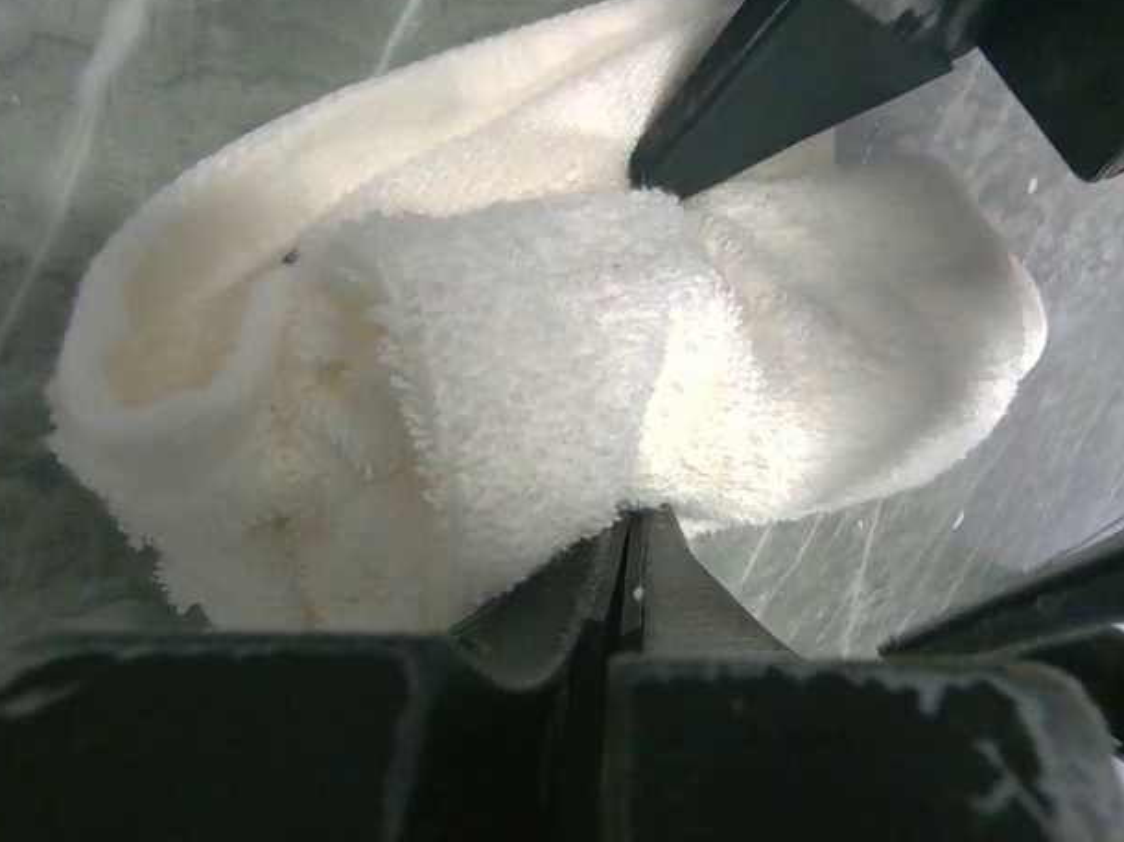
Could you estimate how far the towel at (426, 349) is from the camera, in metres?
0.094 m
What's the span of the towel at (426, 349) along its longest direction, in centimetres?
17.0 cm
